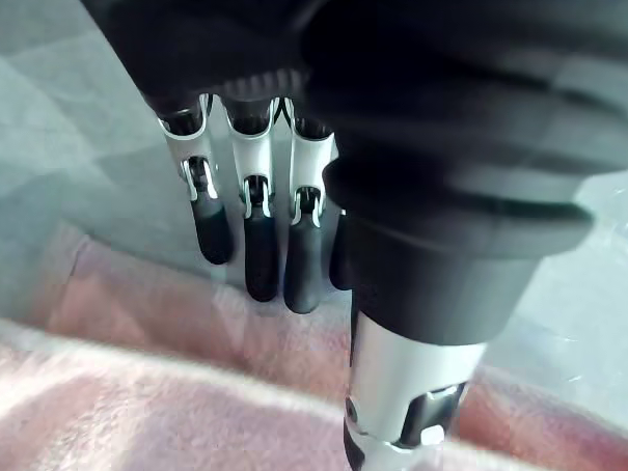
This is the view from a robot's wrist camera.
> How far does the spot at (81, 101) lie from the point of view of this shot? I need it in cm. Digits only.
13.5
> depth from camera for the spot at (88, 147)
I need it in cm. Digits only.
13.3
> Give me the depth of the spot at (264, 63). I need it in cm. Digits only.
6.3
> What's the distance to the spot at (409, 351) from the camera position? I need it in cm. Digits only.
6.5
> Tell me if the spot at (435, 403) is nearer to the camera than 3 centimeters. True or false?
False.
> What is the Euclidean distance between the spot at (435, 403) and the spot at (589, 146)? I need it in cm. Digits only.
5.7
